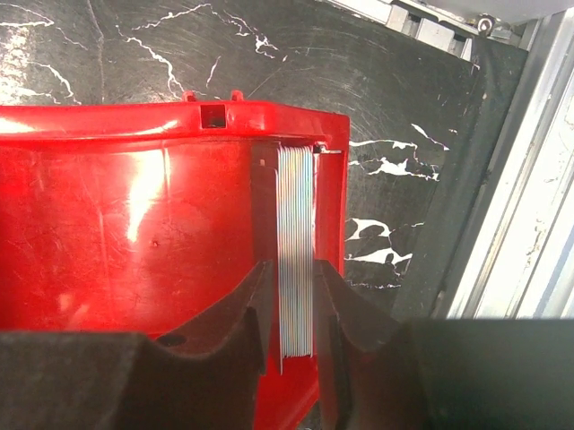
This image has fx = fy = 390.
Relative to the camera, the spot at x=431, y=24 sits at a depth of 0.216 m.
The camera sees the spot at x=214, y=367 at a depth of 0.058 m.
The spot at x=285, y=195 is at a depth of 0.136 m.
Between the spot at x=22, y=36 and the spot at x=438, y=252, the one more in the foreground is the spot at x=22, y=36.
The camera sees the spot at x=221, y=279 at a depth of 0.182 m.
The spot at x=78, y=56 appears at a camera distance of 0.176 m.
